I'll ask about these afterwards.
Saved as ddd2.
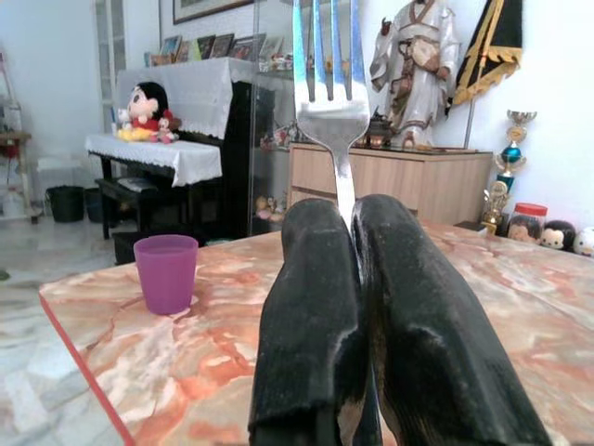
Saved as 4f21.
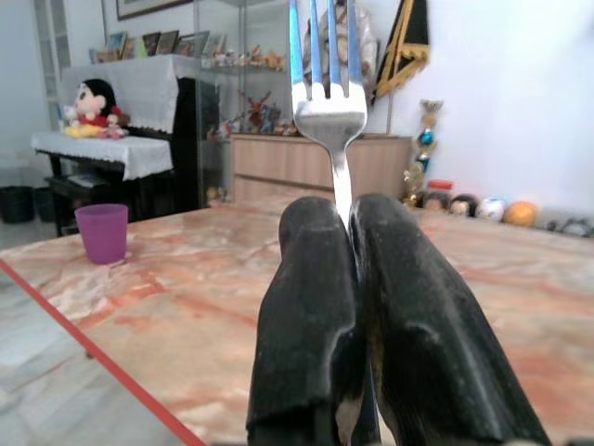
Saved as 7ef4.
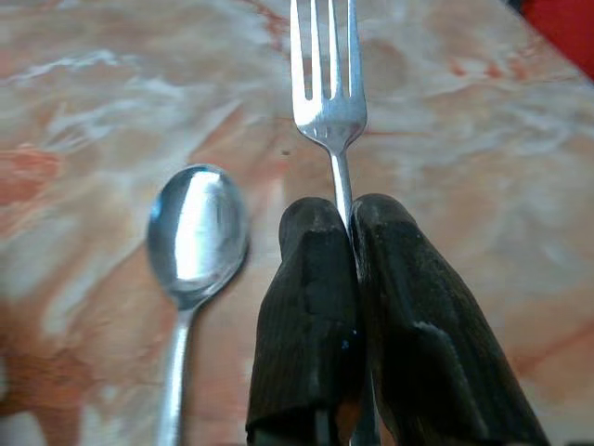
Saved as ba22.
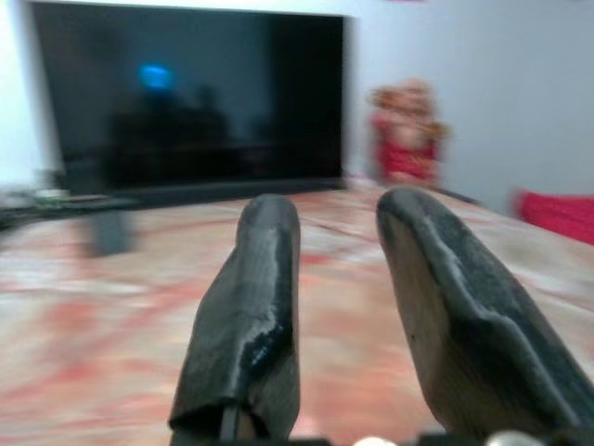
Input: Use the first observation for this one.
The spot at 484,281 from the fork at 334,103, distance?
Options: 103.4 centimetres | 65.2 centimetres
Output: 65.2 centimetres
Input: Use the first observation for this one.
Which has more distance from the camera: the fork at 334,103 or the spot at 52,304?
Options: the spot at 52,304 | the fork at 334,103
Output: the spot at 52,304
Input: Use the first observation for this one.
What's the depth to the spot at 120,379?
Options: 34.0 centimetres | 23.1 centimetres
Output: 34.0 centimetres
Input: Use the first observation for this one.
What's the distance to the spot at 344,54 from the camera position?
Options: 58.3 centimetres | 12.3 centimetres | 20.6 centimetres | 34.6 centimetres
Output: 12.3 centimetres
